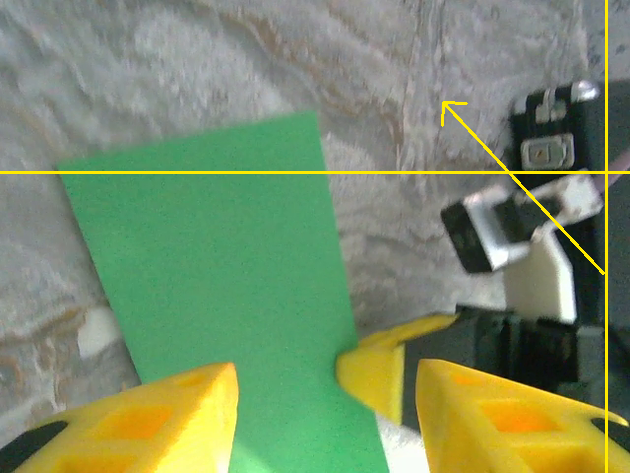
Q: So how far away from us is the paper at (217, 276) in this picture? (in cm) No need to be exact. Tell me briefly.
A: About 18 centimetres.
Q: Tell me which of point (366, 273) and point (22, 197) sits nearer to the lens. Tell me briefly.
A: Closer: point (22, 197)
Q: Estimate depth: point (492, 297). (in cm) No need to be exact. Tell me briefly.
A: Close to 34 centimetres.
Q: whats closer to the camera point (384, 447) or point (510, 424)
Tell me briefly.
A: Point (510, 424) is the nearer one.
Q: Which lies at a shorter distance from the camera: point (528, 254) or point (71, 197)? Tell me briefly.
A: Point (71, 197), I think.
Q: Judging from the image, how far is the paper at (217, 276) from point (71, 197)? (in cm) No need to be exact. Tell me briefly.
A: It comes to 7 centimetres.
